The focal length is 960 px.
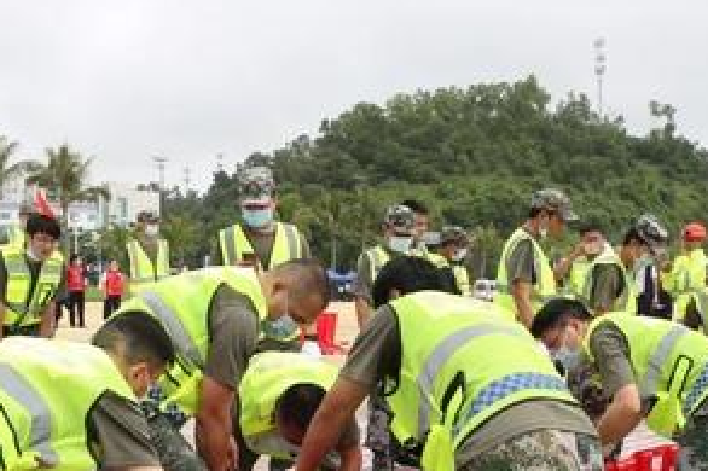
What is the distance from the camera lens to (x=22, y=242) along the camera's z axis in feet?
23.9

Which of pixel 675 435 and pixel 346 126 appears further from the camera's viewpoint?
pixel 346 126

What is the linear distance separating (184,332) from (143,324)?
0.49 meters

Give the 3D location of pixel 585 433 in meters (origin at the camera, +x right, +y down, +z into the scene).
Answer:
(0.59, 0.51, 2.42)

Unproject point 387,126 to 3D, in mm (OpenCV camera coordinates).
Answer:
(2697, -8506, 77110)

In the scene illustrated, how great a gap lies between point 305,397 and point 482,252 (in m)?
51.4

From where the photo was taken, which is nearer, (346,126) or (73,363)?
(73,363)

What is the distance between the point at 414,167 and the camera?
7208 cm

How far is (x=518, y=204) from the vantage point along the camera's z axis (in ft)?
210

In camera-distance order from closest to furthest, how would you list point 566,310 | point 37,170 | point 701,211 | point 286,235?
1. point 566,310
2. point 286,235
3. point 37,170
4. point 701,211

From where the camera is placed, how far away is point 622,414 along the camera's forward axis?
3.35 meters

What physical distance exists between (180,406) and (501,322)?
144cm

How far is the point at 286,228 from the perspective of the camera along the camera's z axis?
18.6ft

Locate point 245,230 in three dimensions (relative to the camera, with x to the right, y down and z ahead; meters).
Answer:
(-0.62, -0.02, 5.55)

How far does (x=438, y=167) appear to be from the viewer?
7324 cm

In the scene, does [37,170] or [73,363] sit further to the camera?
[37,170]

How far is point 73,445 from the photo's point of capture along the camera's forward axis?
227 cm

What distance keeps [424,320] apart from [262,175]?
2.98m

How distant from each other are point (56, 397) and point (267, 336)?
234cm

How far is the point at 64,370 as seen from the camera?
2.25 meters

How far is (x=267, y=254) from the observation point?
17.9 ft

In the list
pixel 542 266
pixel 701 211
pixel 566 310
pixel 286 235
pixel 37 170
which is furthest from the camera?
pixel 701 211

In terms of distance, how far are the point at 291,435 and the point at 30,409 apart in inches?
53.6
